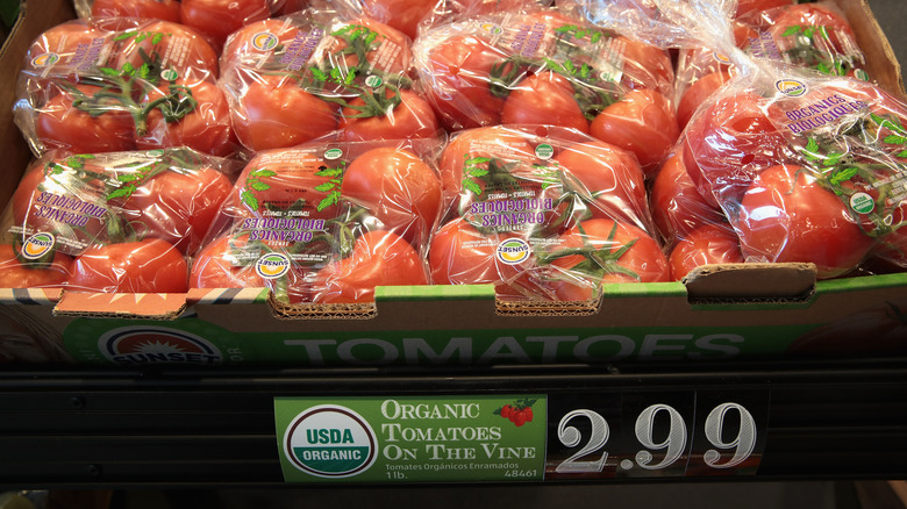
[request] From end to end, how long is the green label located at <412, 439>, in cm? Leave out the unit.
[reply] 14.0
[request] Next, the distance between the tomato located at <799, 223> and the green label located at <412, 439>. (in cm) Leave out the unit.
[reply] 23.4
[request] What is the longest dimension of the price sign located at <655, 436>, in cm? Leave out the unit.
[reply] 11.4
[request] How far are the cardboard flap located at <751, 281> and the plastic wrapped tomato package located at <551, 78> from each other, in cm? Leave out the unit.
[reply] 21.7
